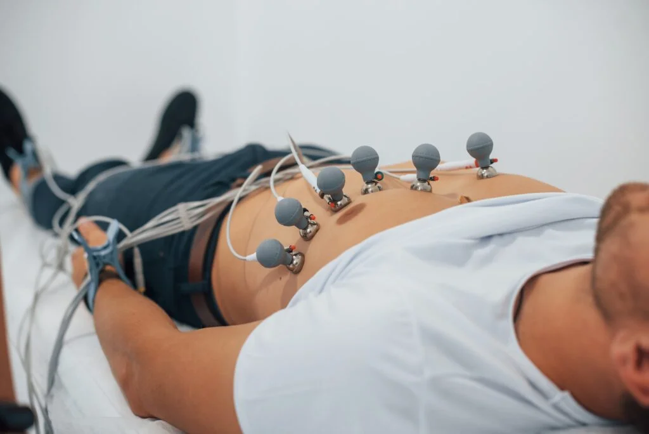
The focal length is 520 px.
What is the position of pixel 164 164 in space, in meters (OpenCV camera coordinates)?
(-0.33, -0.11, 1.07)

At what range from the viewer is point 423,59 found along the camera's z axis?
111 centimetres

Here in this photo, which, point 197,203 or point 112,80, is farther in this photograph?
point 112,80

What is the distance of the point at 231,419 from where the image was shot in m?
0.52

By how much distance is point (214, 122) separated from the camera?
1839 mm

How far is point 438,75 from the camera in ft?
3.55

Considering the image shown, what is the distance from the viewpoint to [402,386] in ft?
1.57

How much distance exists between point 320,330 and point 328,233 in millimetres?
162

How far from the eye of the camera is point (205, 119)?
1842 millimetres

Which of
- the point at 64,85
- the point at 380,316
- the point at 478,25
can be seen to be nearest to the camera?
the point at 380,316

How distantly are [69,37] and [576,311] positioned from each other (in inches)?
68.8

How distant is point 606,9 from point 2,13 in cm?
168

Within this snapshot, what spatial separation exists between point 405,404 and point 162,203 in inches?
23.3

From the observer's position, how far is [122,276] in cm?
84

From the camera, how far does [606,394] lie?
48cm

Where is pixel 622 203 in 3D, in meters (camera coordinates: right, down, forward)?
(0.27, -0.01, 0.47)

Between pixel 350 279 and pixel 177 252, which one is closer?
pixel 350 279

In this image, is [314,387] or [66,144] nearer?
[314,387]

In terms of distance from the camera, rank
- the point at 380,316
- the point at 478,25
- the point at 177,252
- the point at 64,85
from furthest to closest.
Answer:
the point at 64,85 > the point at 478,25 > the point at 177,252 > the point at 380,316

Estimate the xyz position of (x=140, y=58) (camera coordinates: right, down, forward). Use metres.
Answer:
(-0.63, -0.54, 1.77)

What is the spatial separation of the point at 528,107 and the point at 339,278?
575mm

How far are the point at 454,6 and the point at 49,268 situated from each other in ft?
3.19

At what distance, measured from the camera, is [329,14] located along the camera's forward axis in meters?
1.36
